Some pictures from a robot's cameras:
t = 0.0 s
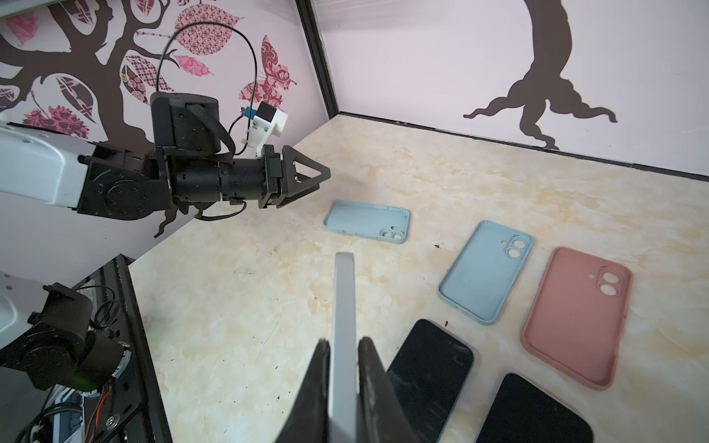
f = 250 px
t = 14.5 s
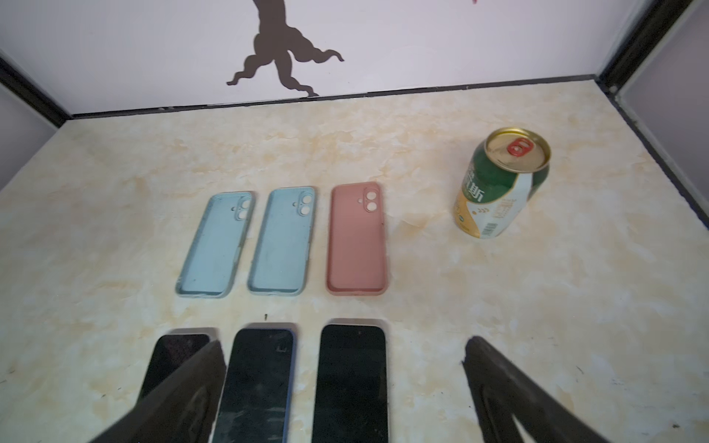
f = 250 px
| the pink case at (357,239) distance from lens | 12.8 inches. |
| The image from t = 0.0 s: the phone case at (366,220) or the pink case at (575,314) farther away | The phone case. |
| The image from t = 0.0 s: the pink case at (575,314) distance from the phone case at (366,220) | 12.1 inches. |
